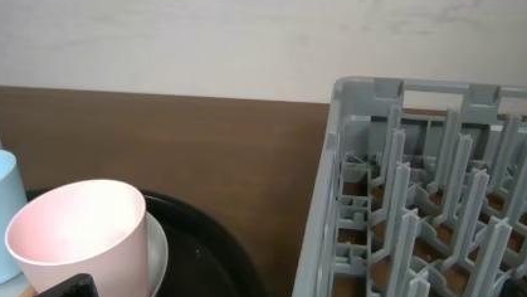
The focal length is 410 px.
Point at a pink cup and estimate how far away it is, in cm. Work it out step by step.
Pixel: (76, 232)
Edges: (33, 201), (149, 285)
Span in the image = √((149 − 33)² + (285 − 201)²) = 143 px
Real span ≈ 9.0 cm
Depth = focal length × real span / span in the image = 410 × 9.0 / 143 = 25.8 cm
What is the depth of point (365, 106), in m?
0.436
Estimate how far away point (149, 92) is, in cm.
65.5
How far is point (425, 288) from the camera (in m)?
0.198
